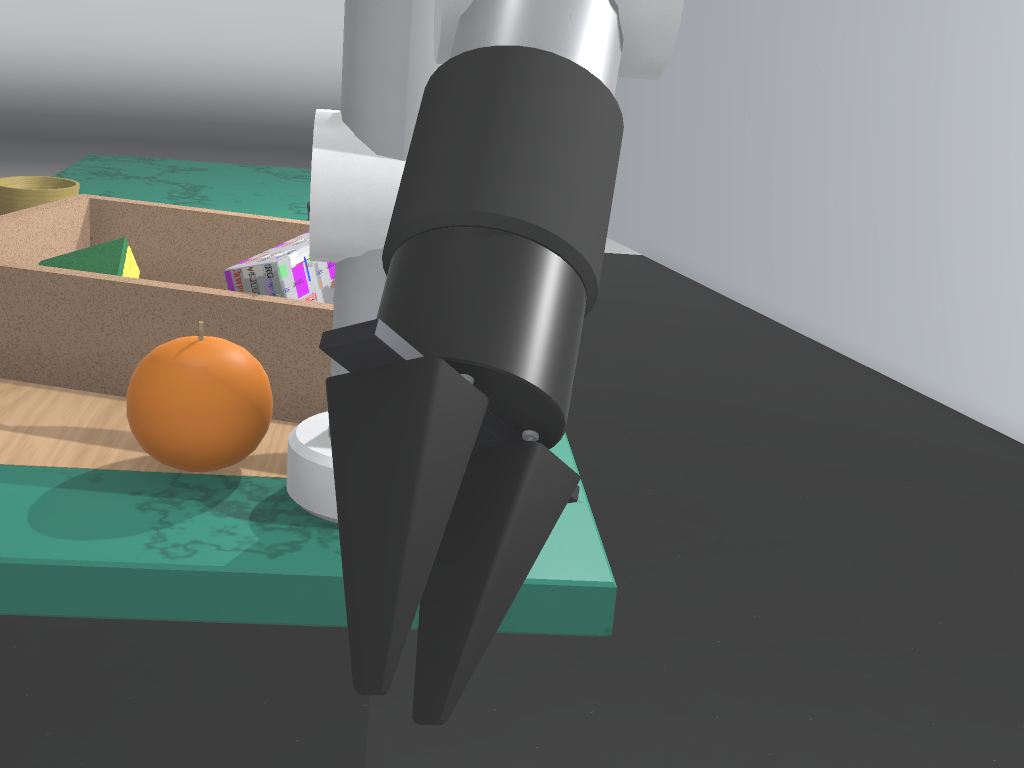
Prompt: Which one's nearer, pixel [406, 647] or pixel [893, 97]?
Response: Pixel [406, 647].

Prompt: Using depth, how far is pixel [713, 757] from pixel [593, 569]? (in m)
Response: ~1.35 m.

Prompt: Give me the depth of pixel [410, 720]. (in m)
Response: ~1.93 m.

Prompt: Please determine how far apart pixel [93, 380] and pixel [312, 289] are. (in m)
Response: ~0.15 m.

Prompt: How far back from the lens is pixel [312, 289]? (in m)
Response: ~0.87 m.

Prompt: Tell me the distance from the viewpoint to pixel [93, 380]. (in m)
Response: ~0.85 m.

